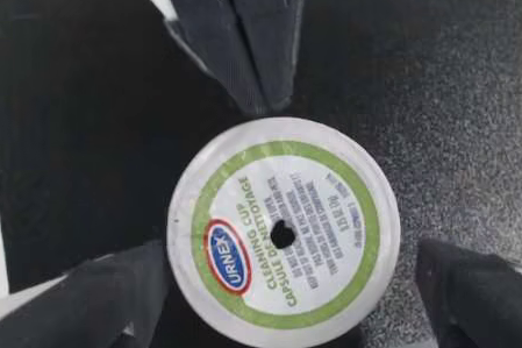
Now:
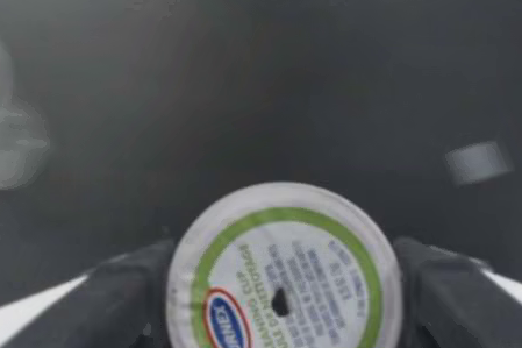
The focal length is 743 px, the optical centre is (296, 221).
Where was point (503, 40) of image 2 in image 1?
out of view
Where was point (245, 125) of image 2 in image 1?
out of view
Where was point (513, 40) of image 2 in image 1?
out of view
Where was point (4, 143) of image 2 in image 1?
out of view
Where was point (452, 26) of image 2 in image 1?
out of view
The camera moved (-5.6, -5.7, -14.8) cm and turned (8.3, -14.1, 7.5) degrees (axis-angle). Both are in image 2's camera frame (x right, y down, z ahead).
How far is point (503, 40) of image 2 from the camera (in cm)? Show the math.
In image 1: out of view, so can't triangulate
Estimated depth ≈ 38.0 cm
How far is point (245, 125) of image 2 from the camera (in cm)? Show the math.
In image 1: out of view, so can't triangulate
Estimated depth ≈ 40.4 cm
